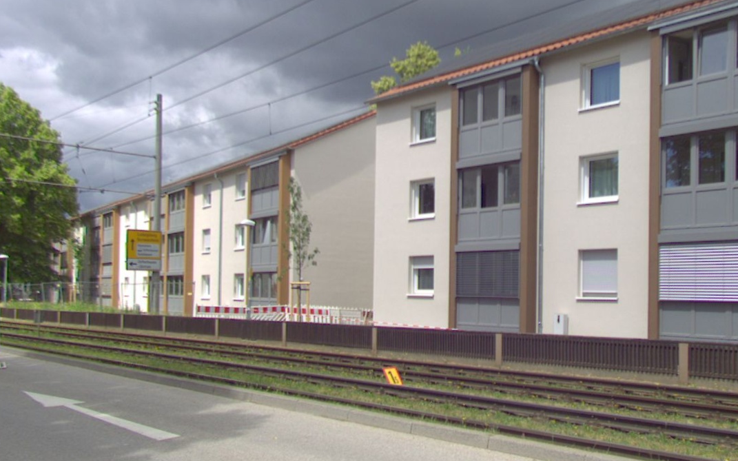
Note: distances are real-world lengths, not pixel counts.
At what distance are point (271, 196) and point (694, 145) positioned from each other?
21.3m

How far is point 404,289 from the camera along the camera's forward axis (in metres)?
24.4

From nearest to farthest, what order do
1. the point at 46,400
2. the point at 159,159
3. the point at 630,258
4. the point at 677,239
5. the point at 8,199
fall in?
the point at 46,400
the point at 677,239
the point at 630,258
the point at 159,159
the point at 8,199

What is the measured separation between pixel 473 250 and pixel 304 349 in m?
6.04

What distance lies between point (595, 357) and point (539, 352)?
1.26 m

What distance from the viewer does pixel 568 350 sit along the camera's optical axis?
12.8m

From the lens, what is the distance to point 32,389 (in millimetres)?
10967

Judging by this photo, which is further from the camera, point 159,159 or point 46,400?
point 159,159

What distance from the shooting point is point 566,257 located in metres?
19.3

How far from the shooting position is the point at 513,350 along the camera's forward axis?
13.7 meters

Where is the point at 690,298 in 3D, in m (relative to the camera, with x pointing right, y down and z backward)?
(7.83, 1.58, -15.99)

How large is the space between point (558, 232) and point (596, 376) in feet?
26.0

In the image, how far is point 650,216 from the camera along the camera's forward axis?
16943 millimetres

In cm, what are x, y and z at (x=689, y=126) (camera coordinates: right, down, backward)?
(783, -248, -1628)

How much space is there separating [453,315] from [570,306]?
4.13 meters

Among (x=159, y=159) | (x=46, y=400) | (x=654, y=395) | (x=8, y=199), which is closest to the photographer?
(x=46, y=400)

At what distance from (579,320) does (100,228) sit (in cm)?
4884

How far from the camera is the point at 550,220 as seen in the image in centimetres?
1985

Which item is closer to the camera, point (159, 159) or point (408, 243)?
point (408, 243)

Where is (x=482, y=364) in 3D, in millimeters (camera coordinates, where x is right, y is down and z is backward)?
(2417, 2762, -14299)

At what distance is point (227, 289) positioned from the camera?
3823cm

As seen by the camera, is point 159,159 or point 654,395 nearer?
point 654,395

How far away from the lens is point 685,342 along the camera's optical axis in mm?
13025
